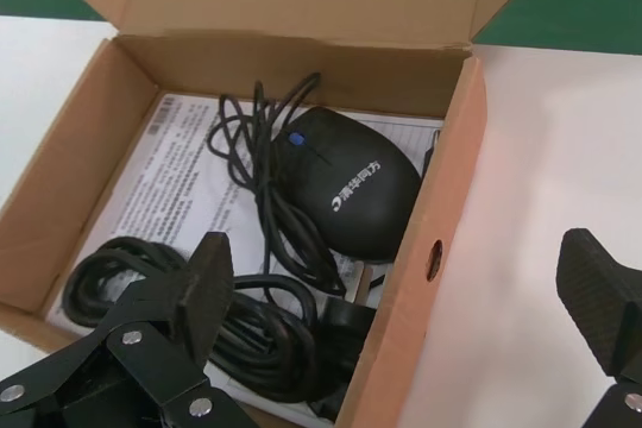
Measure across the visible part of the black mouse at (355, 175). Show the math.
Physical size ≈ 5.0 cm
Endpoints: (312, 219), (390, 142)
Size in the image = √((390 − 312)² + (219 − 142)²) = 110 px
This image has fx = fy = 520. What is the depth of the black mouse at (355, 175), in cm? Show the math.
Depth = focal length × physical size ÷ size in the image = 520 × 5.0 ÷ 110 = 23.6 cm
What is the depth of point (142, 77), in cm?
33.3
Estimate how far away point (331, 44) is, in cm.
25.4
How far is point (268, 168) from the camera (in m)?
0.249
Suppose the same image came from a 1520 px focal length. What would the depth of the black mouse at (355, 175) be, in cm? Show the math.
Depth = focal length × physical size ÷ size in the image = 1520 × 5.0 ÷ 110 = 69.1 cm
